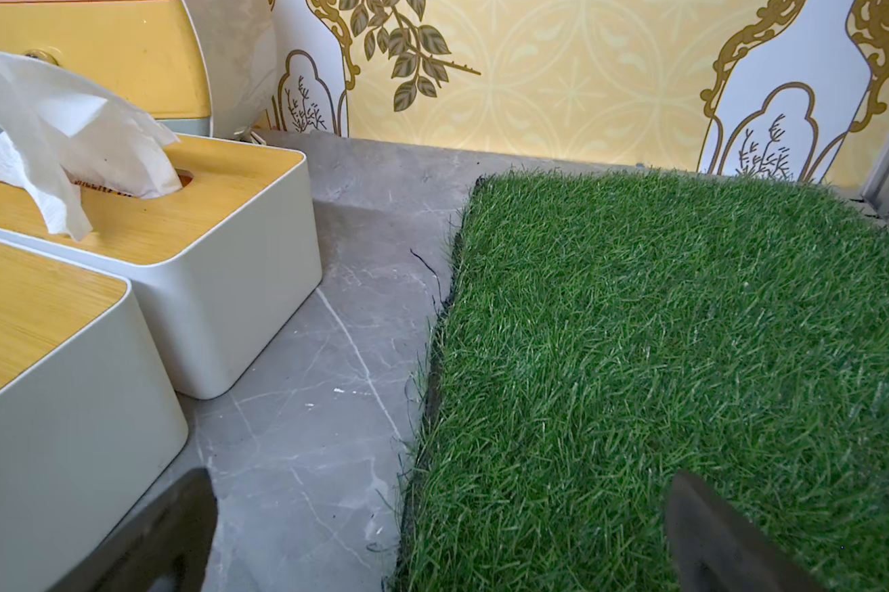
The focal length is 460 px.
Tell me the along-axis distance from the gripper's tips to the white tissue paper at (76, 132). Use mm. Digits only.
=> 150
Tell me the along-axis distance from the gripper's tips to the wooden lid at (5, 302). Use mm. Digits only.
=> 99
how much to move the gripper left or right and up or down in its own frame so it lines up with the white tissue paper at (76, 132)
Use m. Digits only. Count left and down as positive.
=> (0.172, -0.030)
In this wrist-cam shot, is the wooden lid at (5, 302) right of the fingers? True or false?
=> False
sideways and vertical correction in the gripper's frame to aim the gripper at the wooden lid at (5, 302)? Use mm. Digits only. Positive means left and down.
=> (186, 25)
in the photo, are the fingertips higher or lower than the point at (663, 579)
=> Higher
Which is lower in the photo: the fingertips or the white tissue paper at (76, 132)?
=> The fingertips
